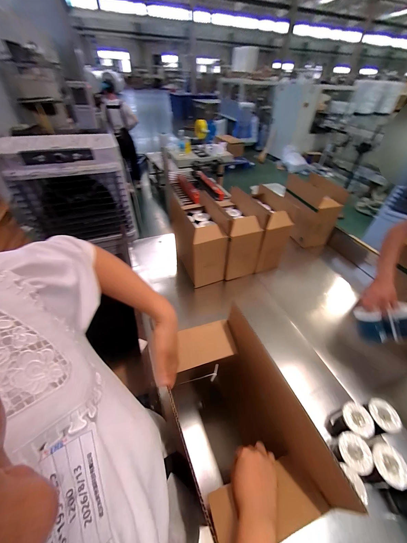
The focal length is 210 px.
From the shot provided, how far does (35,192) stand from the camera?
49.02 inches

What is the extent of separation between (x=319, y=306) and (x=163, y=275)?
42.47 inches

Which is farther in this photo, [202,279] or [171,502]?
[202,279]

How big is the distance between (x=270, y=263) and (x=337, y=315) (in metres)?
0.472

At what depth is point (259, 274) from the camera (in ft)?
4.269

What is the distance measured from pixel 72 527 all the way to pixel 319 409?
4.199 ft

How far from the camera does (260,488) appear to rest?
1.122 feet

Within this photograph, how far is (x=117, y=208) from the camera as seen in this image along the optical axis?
4.981 ft

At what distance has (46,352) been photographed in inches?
8.55

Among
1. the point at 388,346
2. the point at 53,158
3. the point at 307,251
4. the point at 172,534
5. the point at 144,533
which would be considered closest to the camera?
the point at 144,533

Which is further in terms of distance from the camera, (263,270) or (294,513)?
(263,270)

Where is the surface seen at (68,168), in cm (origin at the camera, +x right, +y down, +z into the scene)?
(-75.9, -58.9, 118.8)

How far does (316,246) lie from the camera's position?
147.5cm

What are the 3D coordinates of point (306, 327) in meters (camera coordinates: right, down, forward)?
(0.631, 0.338, 1.233)

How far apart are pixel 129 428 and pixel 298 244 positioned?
5.021 ft

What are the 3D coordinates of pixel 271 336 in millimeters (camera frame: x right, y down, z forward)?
(440, 407, 1296)

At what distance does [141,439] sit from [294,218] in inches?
56.14

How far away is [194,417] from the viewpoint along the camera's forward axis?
823 millimetres

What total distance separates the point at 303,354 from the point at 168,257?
43.51 inches

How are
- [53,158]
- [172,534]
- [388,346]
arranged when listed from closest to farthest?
[172,534]
[388,346]
[53,158]

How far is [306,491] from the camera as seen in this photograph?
36.3cm

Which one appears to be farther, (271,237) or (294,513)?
(271,237)

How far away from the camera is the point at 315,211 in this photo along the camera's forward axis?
1303 millimetres
